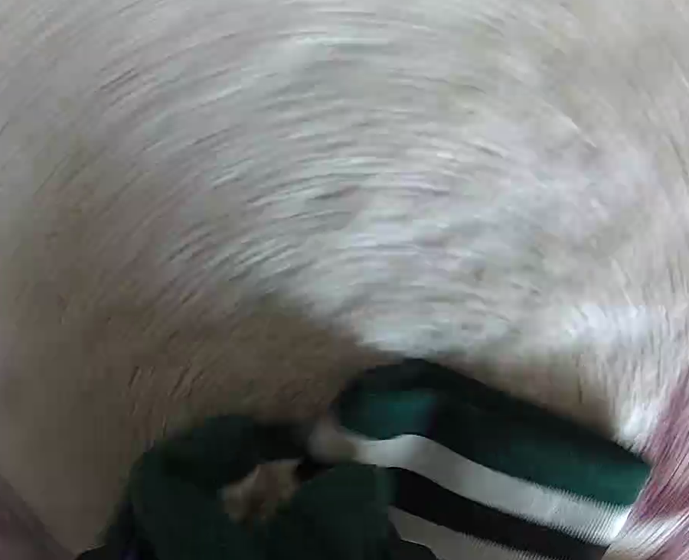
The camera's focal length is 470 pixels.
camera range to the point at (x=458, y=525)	16.2 cm
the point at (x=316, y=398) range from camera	19.2 cm
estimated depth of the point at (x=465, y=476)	16.4 cm
